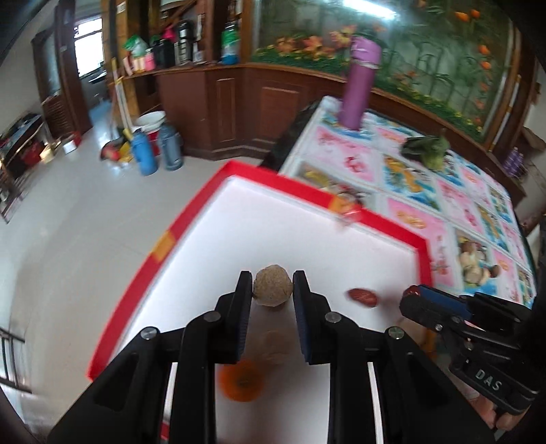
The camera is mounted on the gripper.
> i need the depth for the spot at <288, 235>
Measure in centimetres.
21.2
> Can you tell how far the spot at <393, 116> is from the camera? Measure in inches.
39.0
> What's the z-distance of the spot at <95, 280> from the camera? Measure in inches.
33.2
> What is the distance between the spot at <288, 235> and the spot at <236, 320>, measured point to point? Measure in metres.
0.139
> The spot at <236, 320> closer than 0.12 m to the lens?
yep
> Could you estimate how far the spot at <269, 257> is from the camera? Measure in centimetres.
19.4
